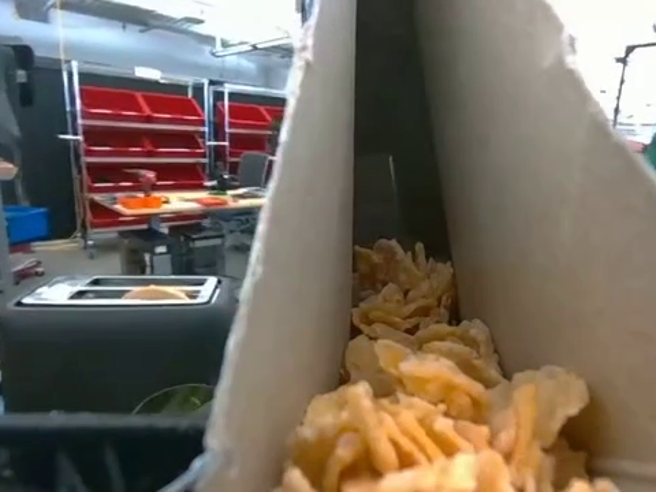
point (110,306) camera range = 50.6cm
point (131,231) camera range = 350.5cm
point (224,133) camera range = 471.1cm
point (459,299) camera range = 13.7cm
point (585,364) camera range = 7.0cm
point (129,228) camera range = 360.0cm
